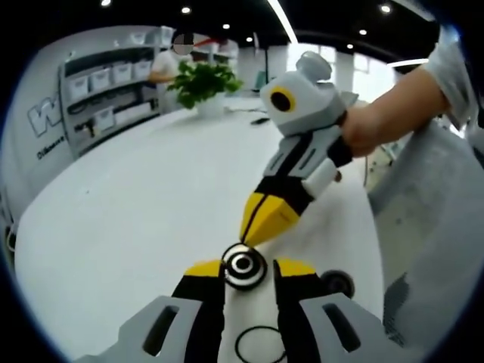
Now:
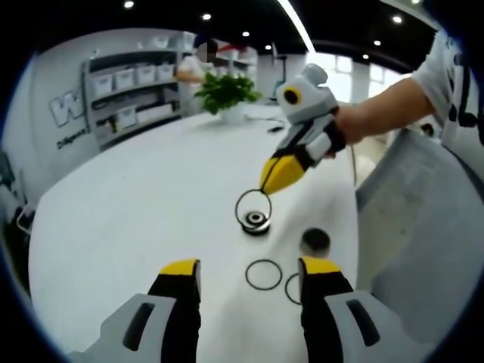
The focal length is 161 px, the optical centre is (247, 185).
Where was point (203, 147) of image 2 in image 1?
[174, 148]
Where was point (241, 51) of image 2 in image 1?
[221, 44]
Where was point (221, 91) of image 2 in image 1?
[197, 82]
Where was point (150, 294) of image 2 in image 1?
on the gripper
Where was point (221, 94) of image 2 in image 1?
[197, 84]
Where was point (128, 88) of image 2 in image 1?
[104, 89]
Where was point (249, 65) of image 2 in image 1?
[229, 58]
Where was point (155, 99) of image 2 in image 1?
[133, 98]
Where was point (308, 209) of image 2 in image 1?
[317, 234]
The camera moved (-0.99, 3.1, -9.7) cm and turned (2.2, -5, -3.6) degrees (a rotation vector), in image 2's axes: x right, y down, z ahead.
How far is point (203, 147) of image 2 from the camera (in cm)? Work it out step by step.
In image 1: (174, 148)
Lens distortion: too large to triangulate
Depth by eye ≈ 54.0 cm
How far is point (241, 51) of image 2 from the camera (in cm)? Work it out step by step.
In image 1: (221, 44)
Lens distortion: too large to triangulate
Depth by eye ≈ 301.5 cm
